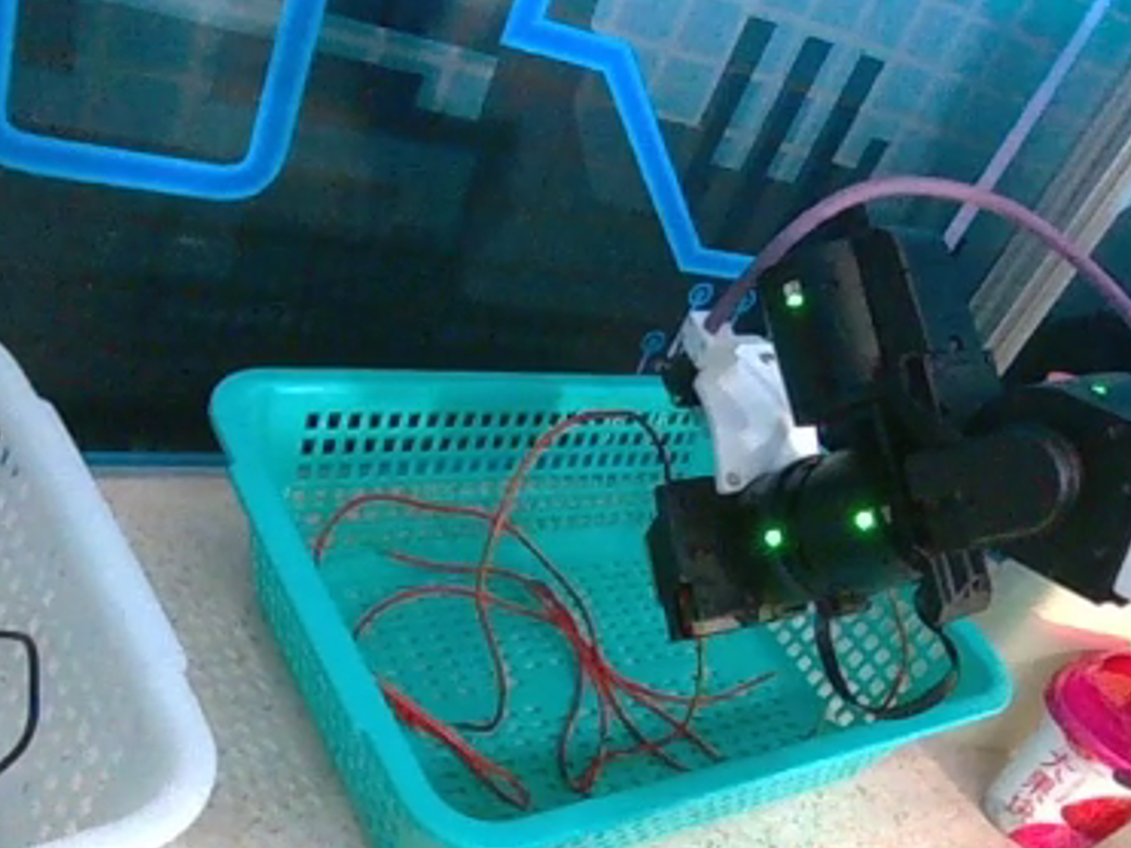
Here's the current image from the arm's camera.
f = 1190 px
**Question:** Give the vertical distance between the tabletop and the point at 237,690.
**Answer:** It's 0 millimetres up.

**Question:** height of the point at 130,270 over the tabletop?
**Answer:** It's 97 millimetres up.

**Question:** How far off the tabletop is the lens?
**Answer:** The camera is at 432 millimetres.

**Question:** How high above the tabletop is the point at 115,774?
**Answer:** Its height is 80 millimetres.

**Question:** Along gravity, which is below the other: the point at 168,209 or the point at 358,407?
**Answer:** It's the point at 358,407.

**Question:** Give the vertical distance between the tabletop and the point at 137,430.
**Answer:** Its height is 0 millimetres.

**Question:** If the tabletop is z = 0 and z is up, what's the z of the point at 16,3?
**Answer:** It's 210 millimetres up.

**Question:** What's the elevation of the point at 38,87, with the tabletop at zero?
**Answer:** Its height is 178 millimetres.

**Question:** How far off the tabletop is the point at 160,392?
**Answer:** It's 26 millimetres up.

